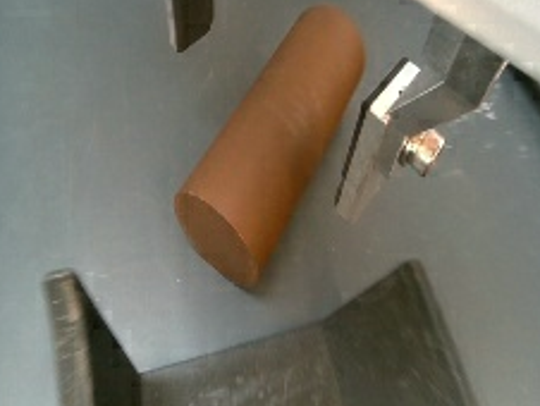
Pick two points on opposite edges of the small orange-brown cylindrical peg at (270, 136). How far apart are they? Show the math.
True size ≈ 3.8 cm
Edge pixels: (232, 117), (317, 161)
Apparent size = √((317 - 232)² + (161 - 117)²) = 96 px
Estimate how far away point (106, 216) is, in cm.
17.3
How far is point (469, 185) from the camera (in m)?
0.183
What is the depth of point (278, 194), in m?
0.141
